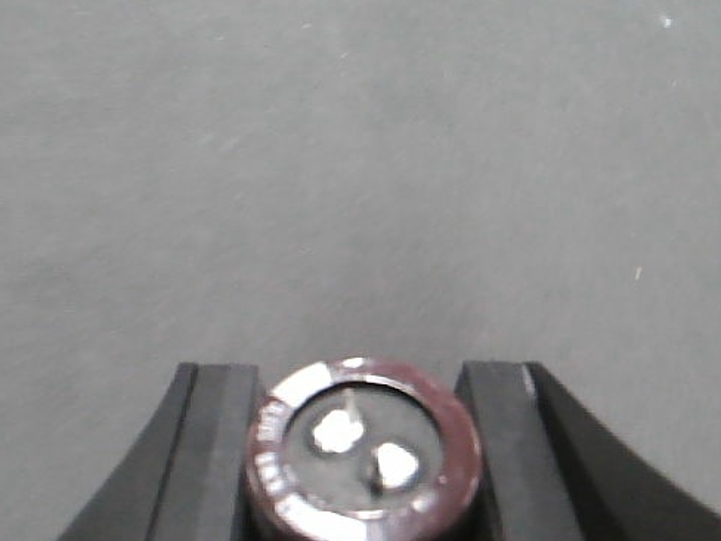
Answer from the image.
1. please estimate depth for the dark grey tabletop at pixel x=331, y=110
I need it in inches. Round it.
About 19 in
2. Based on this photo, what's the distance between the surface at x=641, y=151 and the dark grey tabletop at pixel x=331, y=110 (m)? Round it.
About 0.21 m
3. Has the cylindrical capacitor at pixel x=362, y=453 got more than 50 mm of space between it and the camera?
Yes
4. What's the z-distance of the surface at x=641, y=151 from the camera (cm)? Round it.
About 49 cm
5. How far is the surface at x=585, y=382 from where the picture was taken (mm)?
About 385 mm
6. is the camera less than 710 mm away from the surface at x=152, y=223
Yes
